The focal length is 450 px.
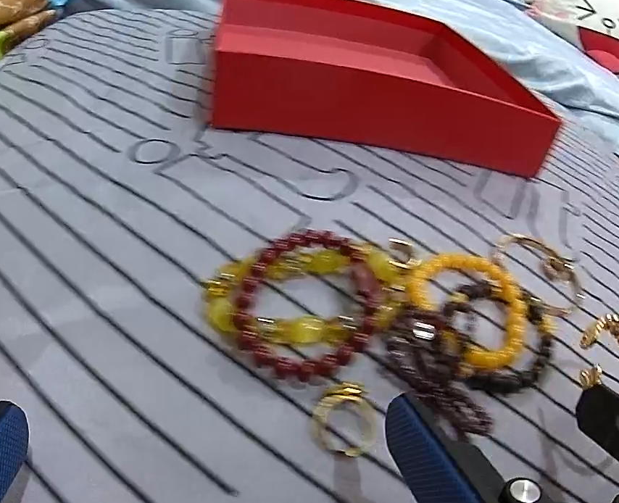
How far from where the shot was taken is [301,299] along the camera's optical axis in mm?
177

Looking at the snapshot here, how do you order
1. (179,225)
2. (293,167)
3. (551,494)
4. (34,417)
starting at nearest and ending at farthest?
(34,417)
(551,494)
(179,225)
(293,167)

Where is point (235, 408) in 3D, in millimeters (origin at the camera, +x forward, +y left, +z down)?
(136, 22, 50)

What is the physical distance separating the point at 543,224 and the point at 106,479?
0.279 m

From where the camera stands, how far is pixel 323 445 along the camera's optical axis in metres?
0.134

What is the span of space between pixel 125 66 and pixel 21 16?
20.1 centimetres

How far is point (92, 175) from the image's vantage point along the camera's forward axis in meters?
0.202

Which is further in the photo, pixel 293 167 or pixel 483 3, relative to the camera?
pixel 483 3

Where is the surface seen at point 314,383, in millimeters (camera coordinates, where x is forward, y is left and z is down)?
(150, -3, 45)

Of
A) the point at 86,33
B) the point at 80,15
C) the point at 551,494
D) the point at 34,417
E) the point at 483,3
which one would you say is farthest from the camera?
the point at 483,3

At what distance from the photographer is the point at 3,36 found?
0.330 metres

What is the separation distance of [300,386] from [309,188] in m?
0.112

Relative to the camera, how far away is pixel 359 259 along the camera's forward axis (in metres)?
0.181

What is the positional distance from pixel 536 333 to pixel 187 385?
0.162 metres

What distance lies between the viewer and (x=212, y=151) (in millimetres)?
236

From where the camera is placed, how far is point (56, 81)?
0.882 feet

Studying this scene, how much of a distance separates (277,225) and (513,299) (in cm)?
11.8

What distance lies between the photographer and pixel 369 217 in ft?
0.732

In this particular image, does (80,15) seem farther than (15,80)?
Yes

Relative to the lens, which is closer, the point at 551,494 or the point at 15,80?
the point at 551,494

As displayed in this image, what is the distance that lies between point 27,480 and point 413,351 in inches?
5.38

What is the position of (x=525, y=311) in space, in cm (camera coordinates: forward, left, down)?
(20.2, -10.9, 2.7)

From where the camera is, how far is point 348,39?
17.01 inches
